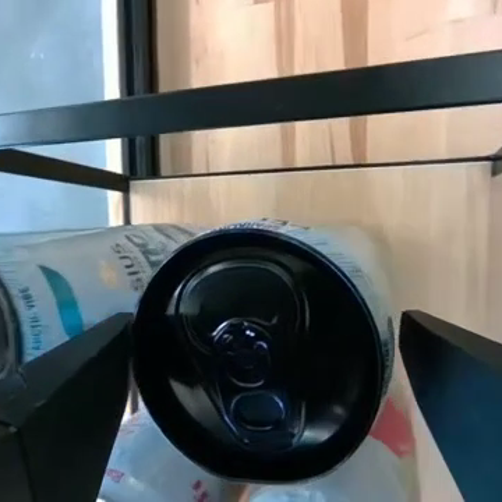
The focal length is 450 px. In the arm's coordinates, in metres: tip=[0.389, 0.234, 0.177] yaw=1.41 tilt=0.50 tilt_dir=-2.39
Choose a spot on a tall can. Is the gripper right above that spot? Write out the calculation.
Tall can: pixel (151, 474)
Spot straight below the gripper: (272, 333)
Offset right in the picture ≈ -0.056 m
Offset up in the picture ≈ -0.062 m
Picture right, in the arm's axes = (cos(yaw), sin(yaw)) = (cos(1.41), sin(1.41)) = (0.160, 0.987)
Picture up, in the arm's axes = (-sin(yaw), cos(yaw)) = (-0.987, 0.160)
Move = offset right × picture right + offset up × picture up = -0.056 × (0.160, 0.987) + (-0.062) × (-0.987, 0.160) = (0.052, -0.065) m
New position = tip + move = (0.389, 0.234) + (0.052, -0.065) = (0.441, 0.169) m
Length of the move = √(0.052² + (-0.065)²) = 0.083 m
Lined up (within 0.02 m)? 0.083 ≥ 0.02, so no
